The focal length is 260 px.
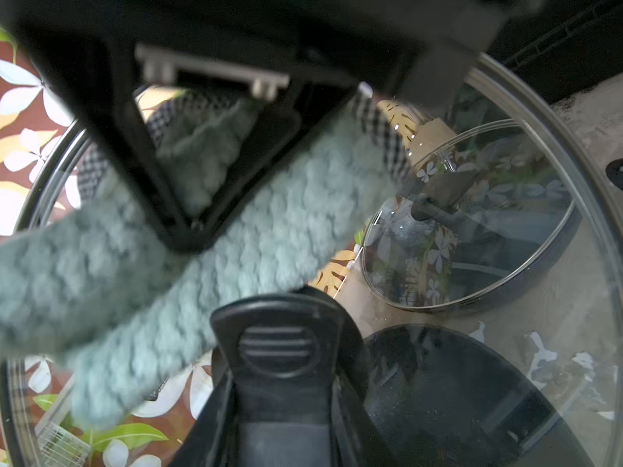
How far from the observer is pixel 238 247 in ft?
0.284

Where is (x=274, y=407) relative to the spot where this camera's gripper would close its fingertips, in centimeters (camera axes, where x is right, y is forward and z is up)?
(-0.1, -1.8, 0.1)

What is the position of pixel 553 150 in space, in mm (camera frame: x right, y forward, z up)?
(104, 125, 34)

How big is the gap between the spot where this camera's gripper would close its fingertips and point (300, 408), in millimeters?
19

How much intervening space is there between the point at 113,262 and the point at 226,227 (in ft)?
0.111

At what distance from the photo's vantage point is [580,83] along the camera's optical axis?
451 millimetres

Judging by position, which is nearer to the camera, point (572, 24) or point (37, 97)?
point (572, 24)

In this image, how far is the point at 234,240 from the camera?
8.7 centimetres

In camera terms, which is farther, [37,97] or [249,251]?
[37,97]

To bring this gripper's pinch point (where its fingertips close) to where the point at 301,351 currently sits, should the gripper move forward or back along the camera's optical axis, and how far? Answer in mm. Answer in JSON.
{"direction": "back", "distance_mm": 23}

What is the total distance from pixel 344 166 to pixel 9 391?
0.187 m

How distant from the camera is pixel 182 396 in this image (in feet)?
1.724

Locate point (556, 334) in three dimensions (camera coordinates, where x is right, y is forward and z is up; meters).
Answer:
(0.260, 0.312, -0.101)

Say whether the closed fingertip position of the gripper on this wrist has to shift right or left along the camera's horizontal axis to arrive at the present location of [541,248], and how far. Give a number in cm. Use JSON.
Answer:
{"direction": "right", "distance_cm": 23.4}

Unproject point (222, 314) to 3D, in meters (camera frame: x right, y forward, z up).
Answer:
(-0.024, 0.069, -0.020)

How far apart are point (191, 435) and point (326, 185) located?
2.67 inches

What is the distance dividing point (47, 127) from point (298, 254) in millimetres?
625

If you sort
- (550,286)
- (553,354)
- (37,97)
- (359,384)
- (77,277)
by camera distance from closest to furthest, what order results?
(77,277)
(359,384)
(553,354)
(550,286)
(37,97)

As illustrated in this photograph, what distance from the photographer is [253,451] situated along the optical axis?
2.94 inches

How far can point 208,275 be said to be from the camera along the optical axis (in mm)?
86

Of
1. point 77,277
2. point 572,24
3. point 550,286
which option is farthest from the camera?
point 572,24

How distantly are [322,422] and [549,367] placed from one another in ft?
1.103

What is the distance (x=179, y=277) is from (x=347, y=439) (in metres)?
0.066

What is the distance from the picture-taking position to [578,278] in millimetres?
326

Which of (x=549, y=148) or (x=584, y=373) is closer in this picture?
(x=549, y=148)

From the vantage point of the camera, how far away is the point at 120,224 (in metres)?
0.068

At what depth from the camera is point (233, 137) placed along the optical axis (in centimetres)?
7.4
